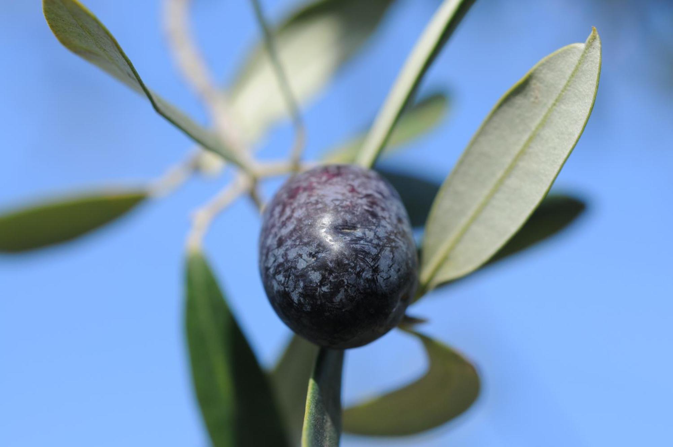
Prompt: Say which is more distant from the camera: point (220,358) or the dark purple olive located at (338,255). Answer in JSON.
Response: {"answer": "point (220,358)"}

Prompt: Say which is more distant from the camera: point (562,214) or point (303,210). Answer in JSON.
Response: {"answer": "point (562,214)"}

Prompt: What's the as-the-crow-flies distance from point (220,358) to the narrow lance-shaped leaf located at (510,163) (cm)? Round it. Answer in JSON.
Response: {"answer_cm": 5}

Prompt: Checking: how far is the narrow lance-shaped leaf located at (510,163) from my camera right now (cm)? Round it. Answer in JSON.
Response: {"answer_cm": 11}

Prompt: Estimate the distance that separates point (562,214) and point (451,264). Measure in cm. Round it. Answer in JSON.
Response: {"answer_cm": 4}

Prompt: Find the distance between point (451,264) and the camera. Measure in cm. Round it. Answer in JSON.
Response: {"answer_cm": 12}

